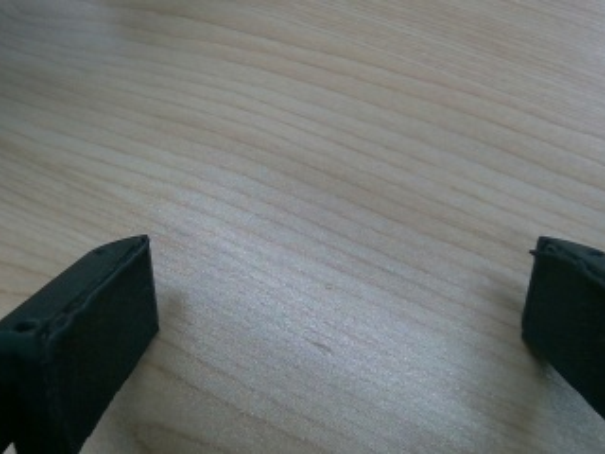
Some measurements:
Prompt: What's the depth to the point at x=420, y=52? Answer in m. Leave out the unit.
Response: 0.141

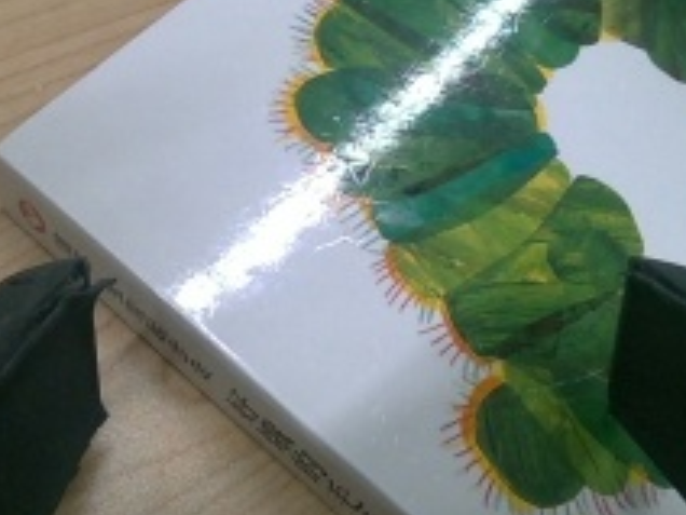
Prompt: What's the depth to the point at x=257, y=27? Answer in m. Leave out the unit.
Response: 0.123

